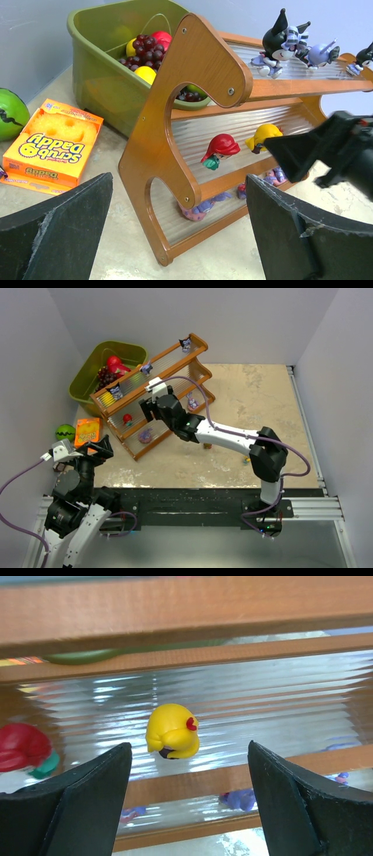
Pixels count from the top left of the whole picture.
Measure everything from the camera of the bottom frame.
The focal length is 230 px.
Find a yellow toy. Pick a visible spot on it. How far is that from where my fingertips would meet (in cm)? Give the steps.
Where the fingertips would meet: pixel (189, 747), depth ~ 14.9 cm
Yellow toy: pixel (171, 730), depth ~ 14.7 cm
Ahead = object depth - fingertip depth = 14.7 - 14.9 = -0.2 cm
Right of the fingertips ~ -1.1 cm
Down from the fingertips ~ -1.1 cm
Total distance = sqrt(ahead**2 + right**2 + down**2) = sqrt((-0.2)**2 + (-1.1)**2 + (-1.1)**2) = 1.6 cm
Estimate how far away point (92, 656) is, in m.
0.215
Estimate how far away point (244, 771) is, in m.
0.188
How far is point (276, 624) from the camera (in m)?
0.076
